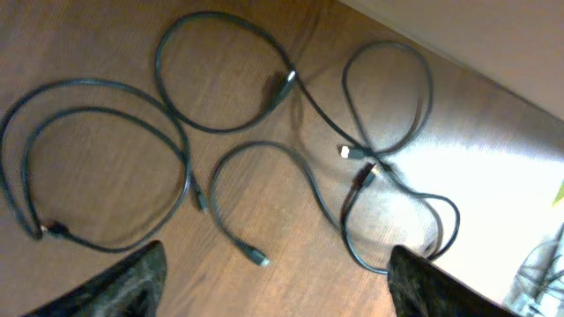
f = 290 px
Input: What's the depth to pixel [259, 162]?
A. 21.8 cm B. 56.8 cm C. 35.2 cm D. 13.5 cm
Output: C.
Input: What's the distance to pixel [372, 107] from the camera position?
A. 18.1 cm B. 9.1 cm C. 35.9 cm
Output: C.
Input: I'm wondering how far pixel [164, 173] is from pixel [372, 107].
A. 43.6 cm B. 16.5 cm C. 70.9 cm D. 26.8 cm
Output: D.
